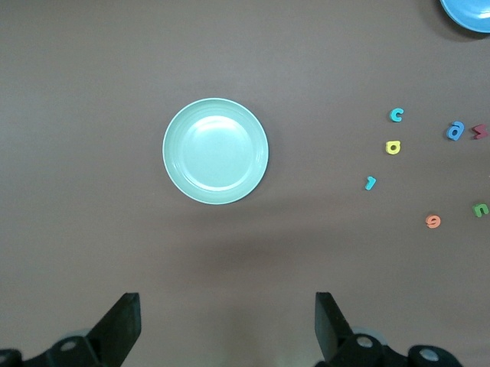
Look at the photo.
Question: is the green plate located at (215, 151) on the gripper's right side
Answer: No.

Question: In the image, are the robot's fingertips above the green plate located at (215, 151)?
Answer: No.

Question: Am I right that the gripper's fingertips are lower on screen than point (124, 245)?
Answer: Yes.

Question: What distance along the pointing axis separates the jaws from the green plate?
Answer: ~414 millimetres.

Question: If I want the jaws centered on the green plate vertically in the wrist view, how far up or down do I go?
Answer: Up 95 millimetres.

